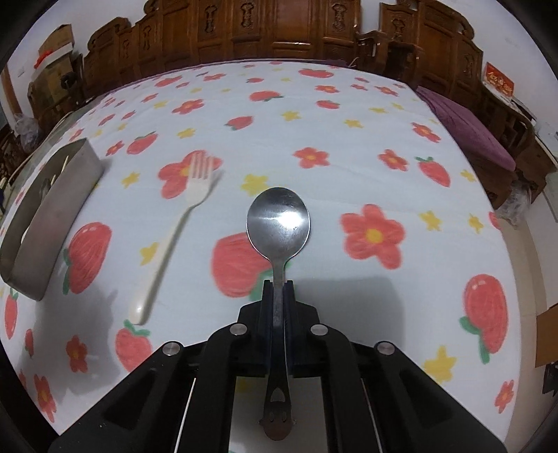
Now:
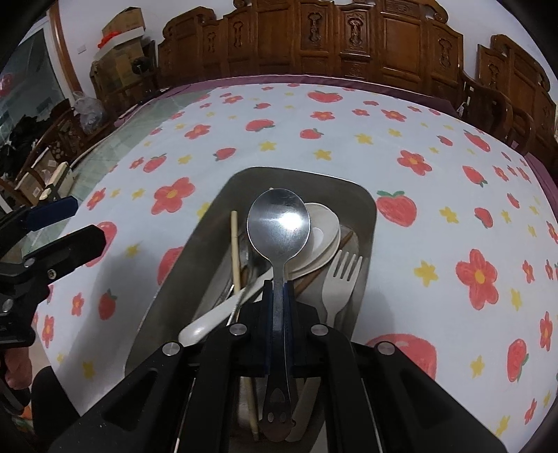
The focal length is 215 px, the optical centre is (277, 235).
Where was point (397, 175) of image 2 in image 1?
[161, 121]
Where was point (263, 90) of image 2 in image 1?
[133, 88]
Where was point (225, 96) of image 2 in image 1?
[107, 100]
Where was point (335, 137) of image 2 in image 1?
[141, 111]
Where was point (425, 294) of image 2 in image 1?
[122, 194]
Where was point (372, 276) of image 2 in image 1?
[97, 190]
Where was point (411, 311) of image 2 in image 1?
[107, 206]
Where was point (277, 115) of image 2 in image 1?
[121, 108]
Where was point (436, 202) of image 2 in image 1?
[181, 127]
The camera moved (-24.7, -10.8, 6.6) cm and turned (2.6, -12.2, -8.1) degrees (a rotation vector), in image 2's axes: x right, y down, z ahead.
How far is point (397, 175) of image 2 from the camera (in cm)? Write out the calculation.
Match in image 1: (161, 121)
Lens distortion: too large to triangulate
Depth by eye ≈ 23.7 cm
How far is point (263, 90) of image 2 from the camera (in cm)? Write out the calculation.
Match in image 1: (133, 88)
Lens distortion: too large to triangulate
Depth by eye ≈ 48.0 cm
